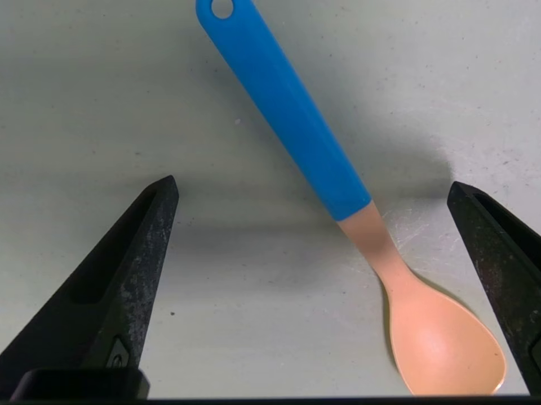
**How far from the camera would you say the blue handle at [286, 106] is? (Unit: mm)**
99 mm

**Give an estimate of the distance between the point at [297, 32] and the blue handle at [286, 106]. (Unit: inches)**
1.1 in

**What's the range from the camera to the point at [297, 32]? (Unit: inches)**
4.3 in

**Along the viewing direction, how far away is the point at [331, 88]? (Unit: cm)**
11.5 cm

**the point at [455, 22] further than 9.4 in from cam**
no

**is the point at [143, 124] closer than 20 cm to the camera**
yes

